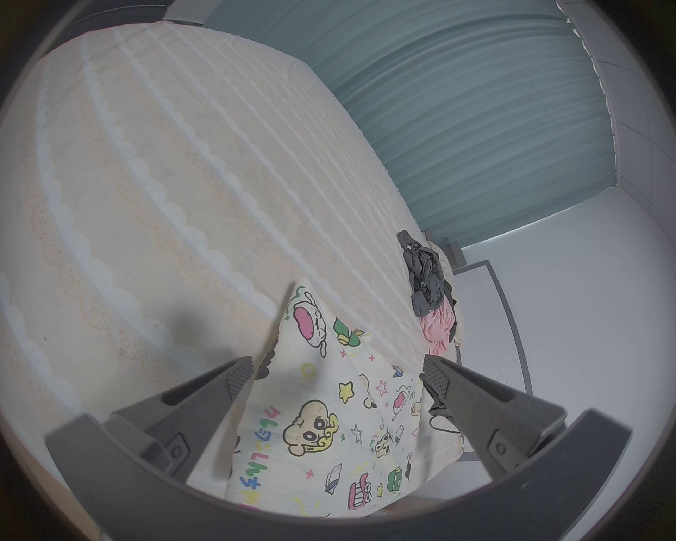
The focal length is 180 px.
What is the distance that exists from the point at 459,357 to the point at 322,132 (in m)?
1.463

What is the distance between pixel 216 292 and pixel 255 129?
10.08 inches

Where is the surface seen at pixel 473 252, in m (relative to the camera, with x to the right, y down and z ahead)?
(1.350, -0.182, 1.539)

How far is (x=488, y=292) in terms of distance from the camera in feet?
3.923

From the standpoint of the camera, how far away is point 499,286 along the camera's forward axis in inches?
45.33

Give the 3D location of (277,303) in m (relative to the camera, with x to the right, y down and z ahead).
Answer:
(-0.060, 0.033, 0.179)

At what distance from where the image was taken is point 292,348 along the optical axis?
0.141 metres

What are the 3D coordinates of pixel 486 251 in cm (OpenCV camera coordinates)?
(142.9, -18.3, 143.9)

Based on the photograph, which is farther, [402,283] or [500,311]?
[500,311]

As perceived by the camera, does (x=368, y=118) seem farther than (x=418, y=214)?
No

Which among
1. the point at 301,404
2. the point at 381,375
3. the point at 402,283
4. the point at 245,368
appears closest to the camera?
the point at 245,368

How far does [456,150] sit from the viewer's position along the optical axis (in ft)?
3.519

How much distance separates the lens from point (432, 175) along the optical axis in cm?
126.9

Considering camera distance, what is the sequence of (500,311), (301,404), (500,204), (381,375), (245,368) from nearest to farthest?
(245,368), (301,404), (381,375), (500,311), (500,204)

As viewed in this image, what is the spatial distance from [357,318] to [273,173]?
249 mm

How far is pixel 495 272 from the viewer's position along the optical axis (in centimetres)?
125.8

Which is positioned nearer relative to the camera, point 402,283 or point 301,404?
point 301,404

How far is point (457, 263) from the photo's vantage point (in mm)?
1532

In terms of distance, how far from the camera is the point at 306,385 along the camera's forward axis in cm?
12.9

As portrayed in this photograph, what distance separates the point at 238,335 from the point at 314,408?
0.281 ft

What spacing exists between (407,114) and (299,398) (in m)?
1.584

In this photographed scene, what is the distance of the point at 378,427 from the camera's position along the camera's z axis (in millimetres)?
174

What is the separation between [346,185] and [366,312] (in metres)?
0.304
